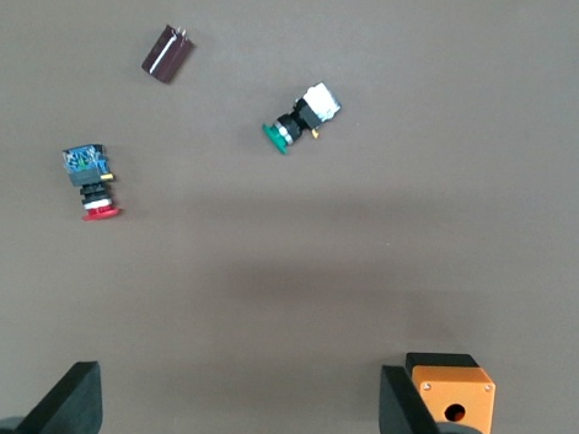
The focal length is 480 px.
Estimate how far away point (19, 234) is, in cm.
53.8
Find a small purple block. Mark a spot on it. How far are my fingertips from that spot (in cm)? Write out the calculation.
Where the fingertips would meet: pixel (244, 375), depth ≈ 16.4 cm
Small purple block: pixel (172, 47), depth ≈ 47.7 cm
Ahead = object depth − fingertip depth = 47.7 − 16.4 = 31.3 cm
Right of the fingertips ≈ -9.3 cm
Down from the fingertips ≈ -21.6 cm
Straight-line distance = √(ahead² + right² + down²) = √(31.3² + (-9.3)² + (-21.6)²) = 39.2 cm
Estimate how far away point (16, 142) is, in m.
0.520
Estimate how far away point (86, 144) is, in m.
0.518
